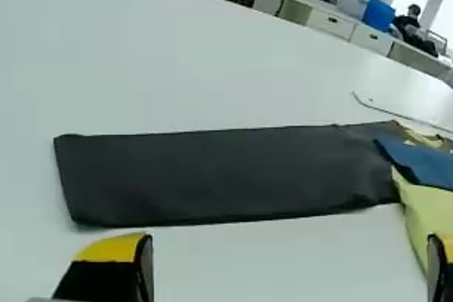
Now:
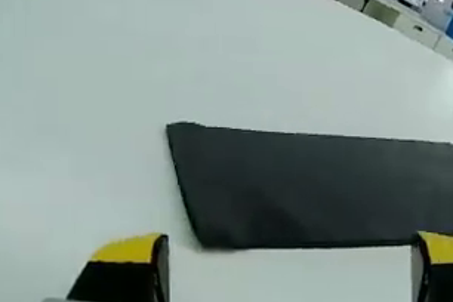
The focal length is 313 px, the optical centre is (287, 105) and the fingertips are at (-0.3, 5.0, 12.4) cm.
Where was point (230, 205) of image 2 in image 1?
[109, 200]
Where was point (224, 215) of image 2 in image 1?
[101, 209]
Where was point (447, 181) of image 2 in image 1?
[328, 159]
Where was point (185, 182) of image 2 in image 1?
[67, 187]
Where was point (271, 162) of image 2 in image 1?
[147, 160]
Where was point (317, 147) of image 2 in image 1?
[197, 142]
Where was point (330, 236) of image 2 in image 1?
[200, 214]
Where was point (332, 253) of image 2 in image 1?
[205, 229]
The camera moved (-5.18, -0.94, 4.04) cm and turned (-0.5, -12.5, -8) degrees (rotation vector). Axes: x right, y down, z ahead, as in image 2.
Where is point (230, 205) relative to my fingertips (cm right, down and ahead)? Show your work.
Match in image 1: (109, 200)
Lens distortion: too large to triangulate
Depth by eye ≈ 16.2 cm
Right of the camera ≈ -3.1 cm
Down from the camera ≈ 5.4 cm
Offset = (right, down, depth) − fingertips = (-3.1, 5.4, 16.2) − (-0.3, 5.0, 12.4) = (-2.8, 0.4, 3.8) cm
Between the fingers? no
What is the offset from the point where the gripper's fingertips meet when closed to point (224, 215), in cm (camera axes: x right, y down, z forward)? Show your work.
Match in image 1: (101, 209)
Lens distortion: too large to triangulate
Depth by eye ≈ 15.5 cm
Right of the camera ≈ -3.3 cm
Down from the camera ≈ 5.8 cm
Offset = (right, down, depth) − fingertips = (-3.3, 5.8, 15.5) − (-0.3, 5.0, 12.4) = (-3.0, 0.8, 3.1) cm
Between the fingers? no
